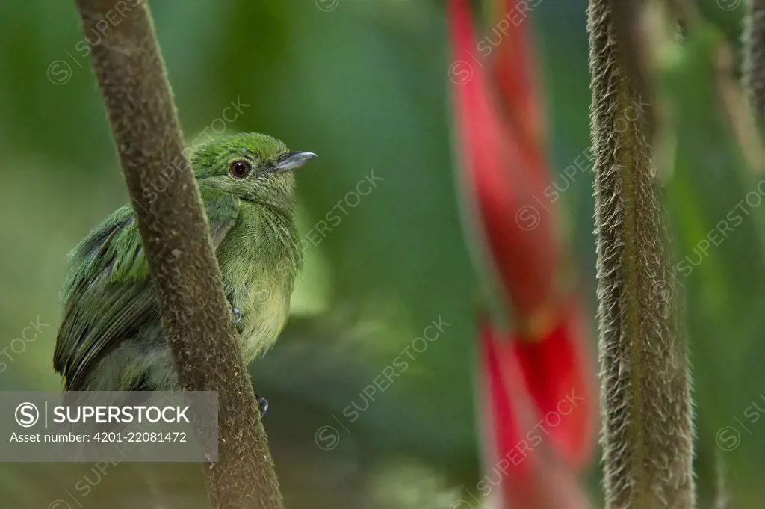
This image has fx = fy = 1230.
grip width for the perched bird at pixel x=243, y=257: 56 mm.
